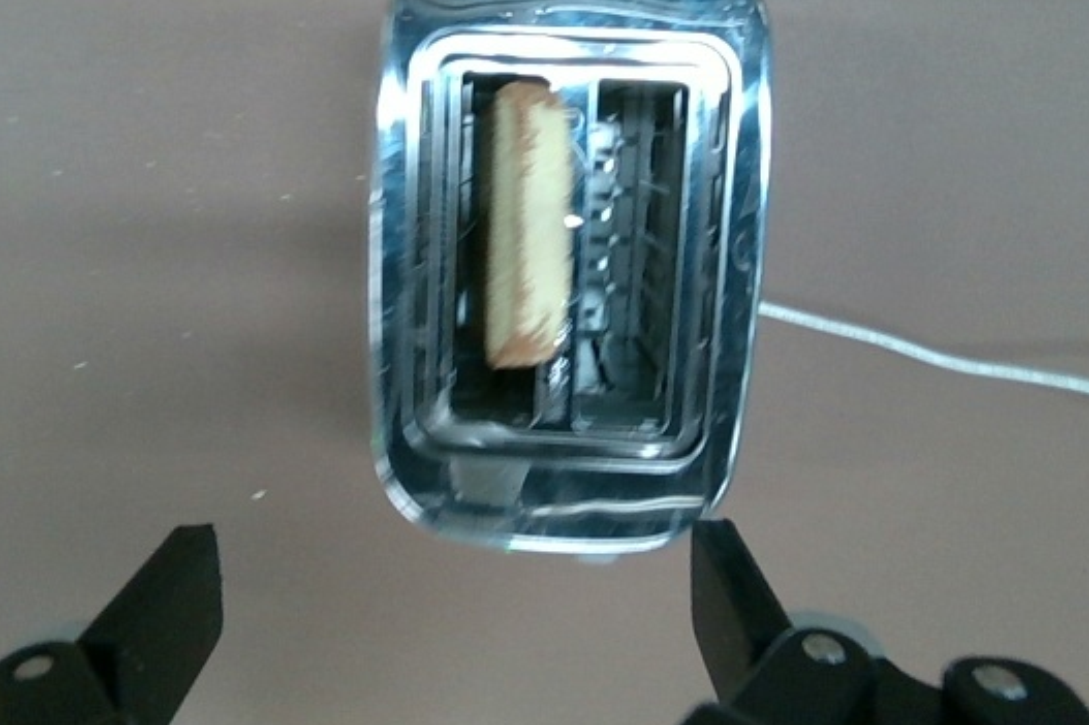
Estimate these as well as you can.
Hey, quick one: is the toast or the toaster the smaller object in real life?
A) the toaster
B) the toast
B) the toast
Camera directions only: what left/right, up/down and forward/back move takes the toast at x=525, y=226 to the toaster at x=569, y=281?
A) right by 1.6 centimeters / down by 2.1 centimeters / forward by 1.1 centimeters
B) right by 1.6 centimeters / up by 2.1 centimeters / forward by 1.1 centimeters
A) right by 1.6 centimeters / down by 2.1 centimeters / forward by 1.1 centimeters
